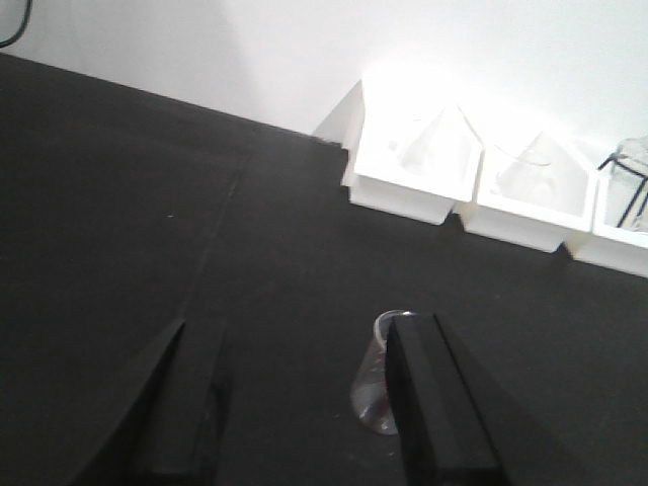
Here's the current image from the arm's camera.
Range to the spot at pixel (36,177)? ~52.4 cm
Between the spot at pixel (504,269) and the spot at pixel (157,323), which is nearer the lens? The spot at pixel (157,323)
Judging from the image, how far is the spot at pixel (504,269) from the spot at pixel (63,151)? ~54.2 cm
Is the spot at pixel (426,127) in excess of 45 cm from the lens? Yes
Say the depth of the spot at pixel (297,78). ~78.3 cm
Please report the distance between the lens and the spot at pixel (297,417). ~35.7 cm
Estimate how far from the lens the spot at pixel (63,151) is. ~58.3 cm
